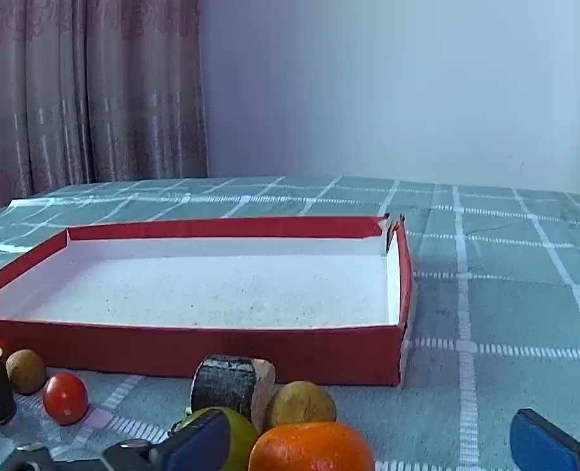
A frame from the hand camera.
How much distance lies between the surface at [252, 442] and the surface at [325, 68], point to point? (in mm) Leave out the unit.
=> 1230
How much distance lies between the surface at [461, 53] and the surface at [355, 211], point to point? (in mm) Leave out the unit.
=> 745
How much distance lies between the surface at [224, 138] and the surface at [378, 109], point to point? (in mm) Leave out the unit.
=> 534
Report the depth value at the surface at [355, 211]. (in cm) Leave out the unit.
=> 54.9
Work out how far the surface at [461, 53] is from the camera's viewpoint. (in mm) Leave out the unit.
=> 1060
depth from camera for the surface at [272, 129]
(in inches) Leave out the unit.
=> 55.4
